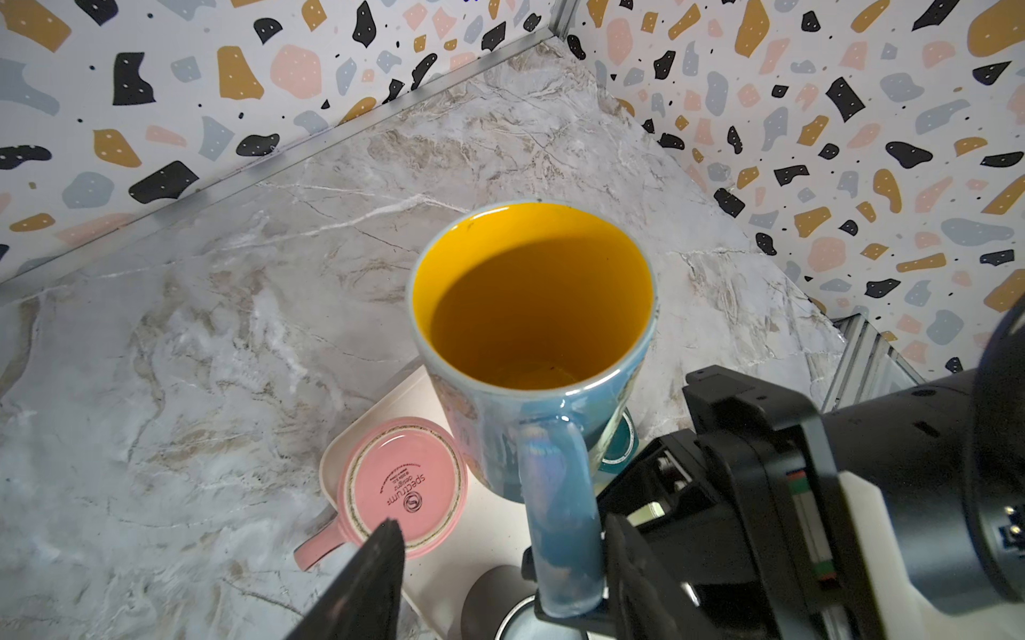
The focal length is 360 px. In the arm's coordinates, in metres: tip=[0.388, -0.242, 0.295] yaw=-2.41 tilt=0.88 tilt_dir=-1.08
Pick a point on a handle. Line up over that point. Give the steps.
Handle: at (564, 523)
Spot straight below the gripper: (433, 512)
Error right in the picture: about 0.015 m
Error up in the picture: about 0.004 m
Picture right, in the arm's axes = (cos(yaw), sin(yaw)) = (cos(-2.41), sin(-2.41)) = (-0.744, -0.668)
Picture up, in the arm's axes = (-sin(yaw), cos(yaw)) = (0.668, -0.744)
Move = error right * picture right + error up * picture up = 0.015 * (-0.744, -0.668) + 0.004 * (0.668, -0.744) = (-0.008, -0.013) m
New position = tip + move = (0.388, -0.242) + (-0.008, -0.013) = (0.380, -0.255) m
Length of the move = sqrt((-0.008)^2 + (-0.013)^2) = 0.015 m
Lined up before the move (within 0.02 m)? 0.015 < 0.02, so yes
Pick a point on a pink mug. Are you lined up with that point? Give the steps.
Pink mug: at (403, 476)
Spot straight below the gripper: (433, 512)
Error right in the picture: about -0.022 m
Error up in the picture: about 0.021 m
Picture right, in the arm's axes = (cos(yaw), sin(yaw)) = (cos(-2.41), sin(-2.41)) = (-0.744, -0.668)
Picture up, in the arm's axes = (-sin(yaw), cos(yaw)) = (0.668, -0.744)
Move = error right * picture right + error up * picture up = -0.022 * (-0.744, -0.668) + 0.021 * (0.668, -0.744) = (0.030, -0.001) m
New position = tip + move = (0.388, -0.242) + (0.030, -0.001) = (0.418, -0.243) m
Length of the move = sqrt(0.030^2 + (-0.001)^2) = 0.030 m
Lined up (within 0.02 m)? 0.030 >= 0.02, so no
